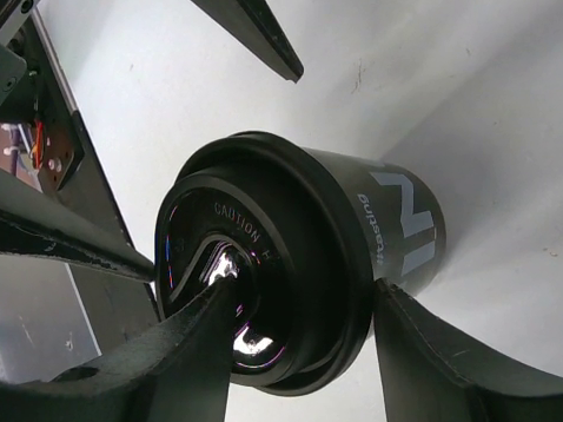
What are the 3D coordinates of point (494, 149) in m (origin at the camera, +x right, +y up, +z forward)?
(0.091, 0.026, 0.192)

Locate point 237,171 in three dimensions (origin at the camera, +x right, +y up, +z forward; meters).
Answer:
(-0.012, 0.011, 0.134)

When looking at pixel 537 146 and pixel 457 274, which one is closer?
pixel 537 146

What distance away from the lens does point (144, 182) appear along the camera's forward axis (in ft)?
1.250

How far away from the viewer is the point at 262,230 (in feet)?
0.407

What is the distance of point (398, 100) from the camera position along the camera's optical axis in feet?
0.727

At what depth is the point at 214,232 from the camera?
138 millimetres

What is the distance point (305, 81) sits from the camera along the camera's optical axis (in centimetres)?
25.9

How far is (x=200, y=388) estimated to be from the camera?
0.312 feet

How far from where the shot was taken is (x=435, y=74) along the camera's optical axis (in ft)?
0.681

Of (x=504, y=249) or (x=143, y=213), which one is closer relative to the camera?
(x=504, y=249)

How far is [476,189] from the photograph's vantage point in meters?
0.199

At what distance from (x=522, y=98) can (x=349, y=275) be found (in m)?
0.119

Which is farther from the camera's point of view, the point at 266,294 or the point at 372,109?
the point at 372,109

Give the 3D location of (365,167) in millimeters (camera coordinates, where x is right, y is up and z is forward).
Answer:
(30, 15, 164)

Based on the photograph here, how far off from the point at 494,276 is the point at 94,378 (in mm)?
176

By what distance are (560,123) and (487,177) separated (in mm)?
35

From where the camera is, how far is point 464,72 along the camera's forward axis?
198 mm

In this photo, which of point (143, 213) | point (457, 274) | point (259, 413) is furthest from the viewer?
point (143, 213)

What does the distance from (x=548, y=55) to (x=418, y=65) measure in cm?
5.6

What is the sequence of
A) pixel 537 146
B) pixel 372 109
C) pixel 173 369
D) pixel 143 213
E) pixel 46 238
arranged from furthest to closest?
pixel 143 213 > pixel 372 109 > pixel 537 146 > pixel 46 238 > pixel 173 369

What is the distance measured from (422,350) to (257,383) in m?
0.066

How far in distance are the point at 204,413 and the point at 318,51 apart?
0.205 meters
